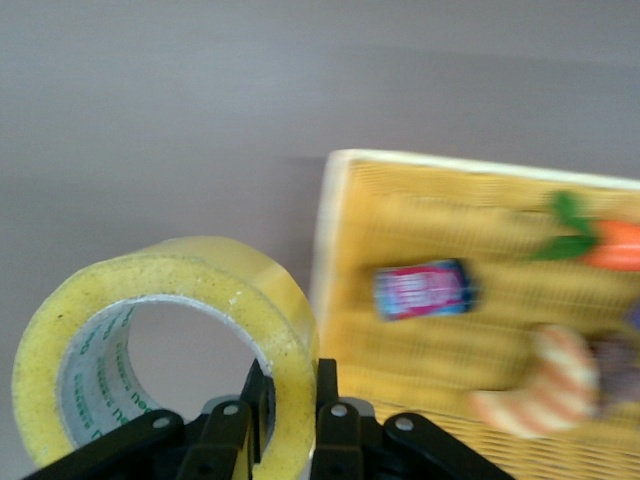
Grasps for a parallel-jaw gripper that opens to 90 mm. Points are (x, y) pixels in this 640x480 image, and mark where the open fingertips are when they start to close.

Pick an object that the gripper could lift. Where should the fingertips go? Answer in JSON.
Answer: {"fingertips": [[411, 244], [429, 319]]}

